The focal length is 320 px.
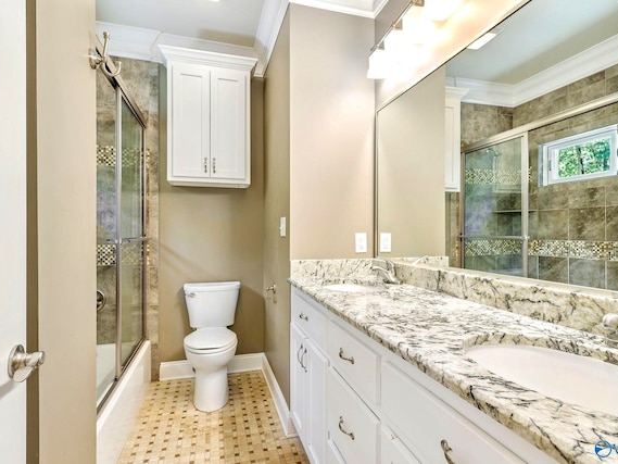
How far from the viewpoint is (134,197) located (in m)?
2.38

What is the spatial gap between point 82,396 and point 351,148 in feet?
5.65

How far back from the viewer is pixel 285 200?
2.00 meters

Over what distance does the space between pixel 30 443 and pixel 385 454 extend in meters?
0.83

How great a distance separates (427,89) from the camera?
1608 mm

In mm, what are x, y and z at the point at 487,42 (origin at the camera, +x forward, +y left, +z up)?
(1247, -690, 732)

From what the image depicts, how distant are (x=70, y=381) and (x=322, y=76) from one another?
1.84 metres

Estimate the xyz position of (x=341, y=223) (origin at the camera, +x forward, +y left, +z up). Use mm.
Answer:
(1971, -200, 53)

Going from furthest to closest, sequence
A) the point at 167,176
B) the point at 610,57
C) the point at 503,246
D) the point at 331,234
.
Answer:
the point at 167,176, the point at 331,234, the point at 503,246, the point at 610,57

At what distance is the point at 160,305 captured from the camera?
2.59 metres

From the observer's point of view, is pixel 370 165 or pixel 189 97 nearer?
pixel 370 165

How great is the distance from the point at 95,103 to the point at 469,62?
147 cm

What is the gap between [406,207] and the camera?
5.96 feet

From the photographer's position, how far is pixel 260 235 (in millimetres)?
2828

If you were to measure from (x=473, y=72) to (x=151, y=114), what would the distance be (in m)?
2.30

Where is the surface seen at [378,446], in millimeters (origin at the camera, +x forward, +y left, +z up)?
(861, -186, -570)

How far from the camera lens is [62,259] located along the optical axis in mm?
921

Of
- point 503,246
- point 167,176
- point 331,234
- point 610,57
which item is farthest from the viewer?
point 167,176

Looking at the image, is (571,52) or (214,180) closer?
(571,52)

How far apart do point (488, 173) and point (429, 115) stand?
498mm

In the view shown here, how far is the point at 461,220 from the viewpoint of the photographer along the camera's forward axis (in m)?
1.44

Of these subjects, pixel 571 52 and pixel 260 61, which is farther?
pixel 260 61

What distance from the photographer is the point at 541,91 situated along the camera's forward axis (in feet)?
3.39
